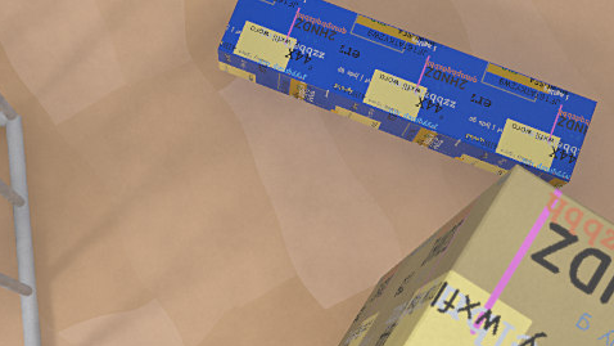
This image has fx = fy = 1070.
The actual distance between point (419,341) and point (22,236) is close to 333 millimetres.
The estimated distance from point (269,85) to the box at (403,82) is 75 millimetres.
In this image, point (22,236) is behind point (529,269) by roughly 276 millimetres.
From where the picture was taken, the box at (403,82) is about 551 millimetres away.
